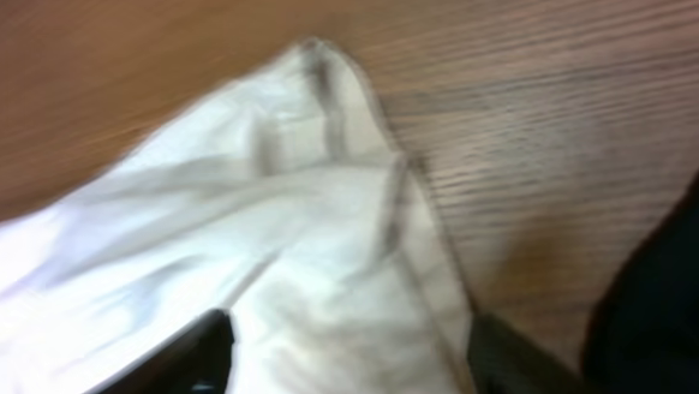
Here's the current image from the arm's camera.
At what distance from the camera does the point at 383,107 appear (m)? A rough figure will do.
It's roughly 0.18 m from the lens.
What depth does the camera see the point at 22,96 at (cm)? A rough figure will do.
Depth: 28 cm.
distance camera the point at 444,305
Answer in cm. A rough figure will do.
Close to 17 cm.
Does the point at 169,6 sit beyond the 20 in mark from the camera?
no
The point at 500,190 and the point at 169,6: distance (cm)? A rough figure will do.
About 22 cm.
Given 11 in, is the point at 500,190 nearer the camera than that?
yes
